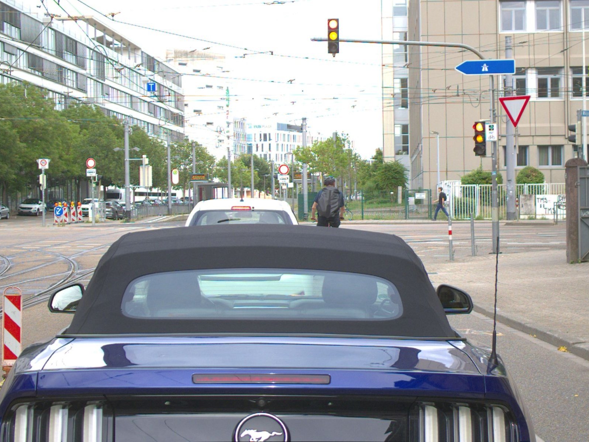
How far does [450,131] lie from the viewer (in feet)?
262

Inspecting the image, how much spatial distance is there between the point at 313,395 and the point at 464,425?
50 cm

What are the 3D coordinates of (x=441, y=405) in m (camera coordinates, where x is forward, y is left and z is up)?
(3.63, -0.42, -0.53)

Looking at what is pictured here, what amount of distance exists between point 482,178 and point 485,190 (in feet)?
2.36

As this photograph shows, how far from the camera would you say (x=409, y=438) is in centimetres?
367

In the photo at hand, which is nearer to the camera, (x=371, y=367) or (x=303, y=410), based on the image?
(x=303, y=410)

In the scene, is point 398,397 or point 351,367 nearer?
point 398,397

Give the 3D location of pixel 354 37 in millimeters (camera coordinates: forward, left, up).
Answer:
(29769, -1414, 4316)

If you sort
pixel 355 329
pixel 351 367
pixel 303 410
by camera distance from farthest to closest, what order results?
1. pixel 355 329
2. pixel 351 367
3. pixel 303 410

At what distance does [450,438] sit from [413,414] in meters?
0.15

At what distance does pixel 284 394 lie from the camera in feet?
11.8

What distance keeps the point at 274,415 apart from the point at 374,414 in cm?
28

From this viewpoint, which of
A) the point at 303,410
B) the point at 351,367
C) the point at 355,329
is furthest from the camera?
the point at 355,329

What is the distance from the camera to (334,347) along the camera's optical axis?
4106 mm

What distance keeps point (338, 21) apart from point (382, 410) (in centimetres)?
2613

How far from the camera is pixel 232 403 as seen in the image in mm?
3534

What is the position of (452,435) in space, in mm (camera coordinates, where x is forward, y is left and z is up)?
(3763, -473, -633)

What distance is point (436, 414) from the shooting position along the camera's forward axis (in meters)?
3.57

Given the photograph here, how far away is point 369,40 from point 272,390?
86.8 feet

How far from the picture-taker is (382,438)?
359 centimetres

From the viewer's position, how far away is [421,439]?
12.2 feet

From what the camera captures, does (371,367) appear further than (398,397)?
Yes

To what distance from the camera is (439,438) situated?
3.70 m
